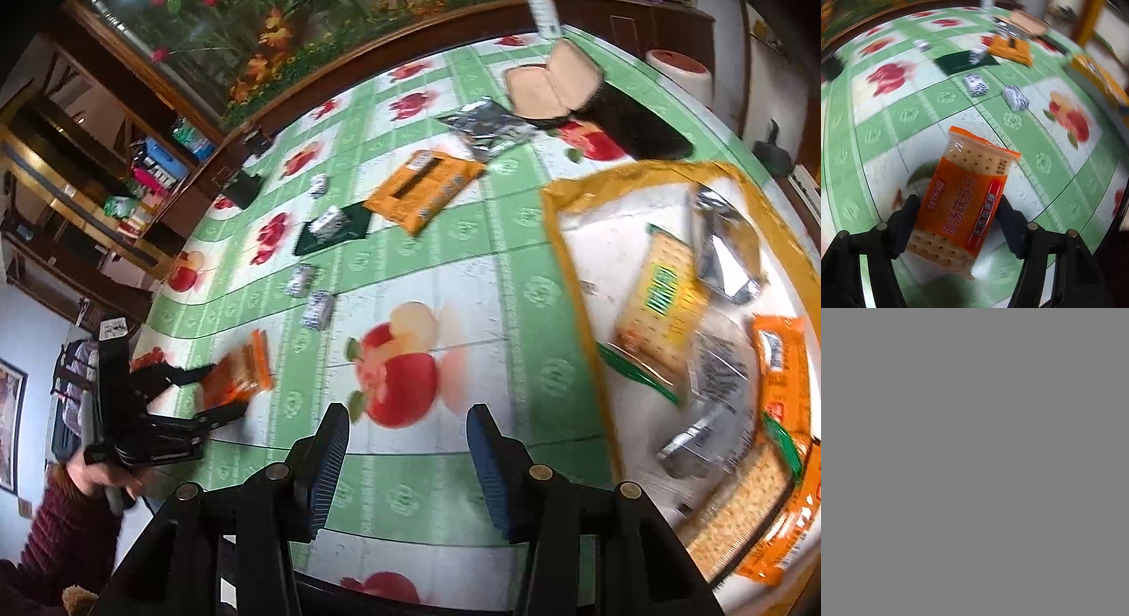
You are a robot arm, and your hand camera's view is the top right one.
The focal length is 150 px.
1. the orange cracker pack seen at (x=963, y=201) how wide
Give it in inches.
2.1in
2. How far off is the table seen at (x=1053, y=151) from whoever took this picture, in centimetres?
14.2cm
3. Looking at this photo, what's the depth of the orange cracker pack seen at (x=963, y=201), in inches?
4.1in
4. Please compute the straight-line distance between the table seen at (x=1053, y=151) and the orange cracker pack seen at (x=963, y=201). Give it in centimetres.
12.0cm
